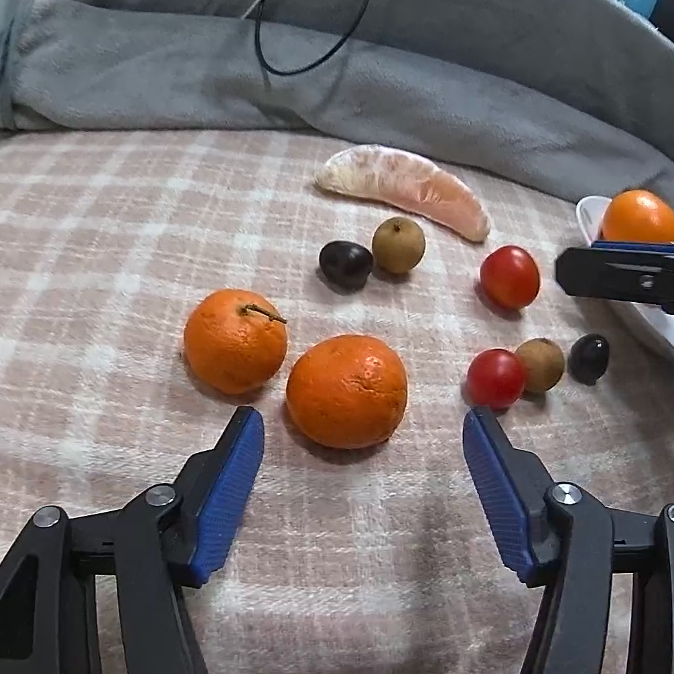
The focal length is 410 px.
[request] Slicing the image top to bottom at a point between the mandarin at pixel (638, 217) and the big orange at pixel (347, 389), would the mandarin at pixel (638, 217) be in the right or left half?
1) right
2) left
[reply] 1
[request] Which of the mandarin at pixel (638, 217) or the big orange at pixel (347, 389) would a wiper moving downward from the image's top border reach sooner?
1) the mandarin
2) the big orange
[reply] 1
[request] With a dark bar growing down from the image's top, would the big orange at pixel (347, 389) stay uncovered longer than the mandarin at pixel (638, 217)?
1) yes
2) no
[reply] 1
